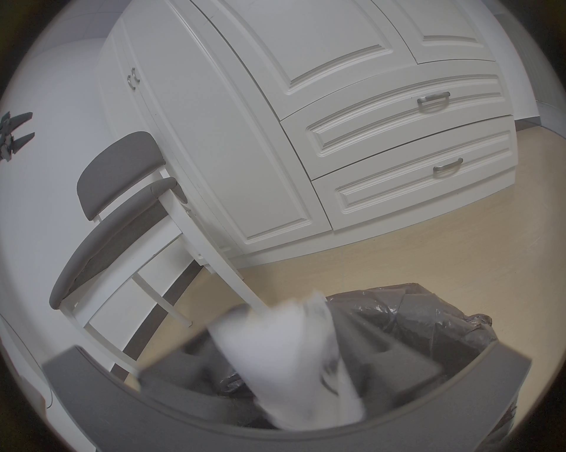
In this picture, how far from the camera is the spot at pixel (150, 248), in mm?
196 millimetres
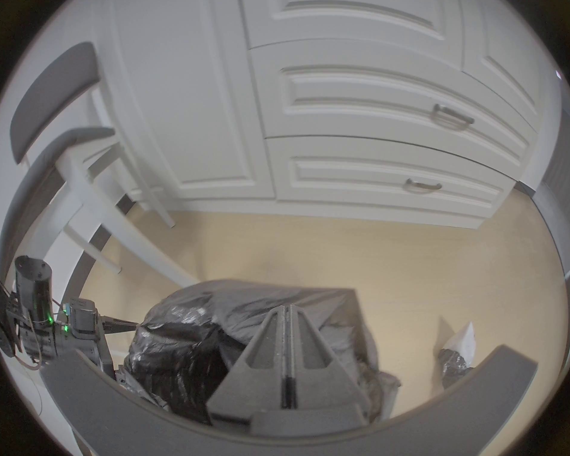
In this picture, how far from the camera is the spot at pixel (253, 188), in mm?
440 millimetres
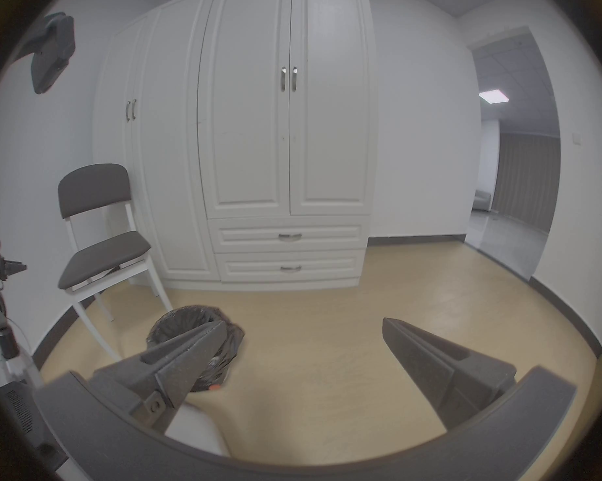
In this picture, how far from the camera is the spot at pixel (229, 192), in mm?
706 millimetres
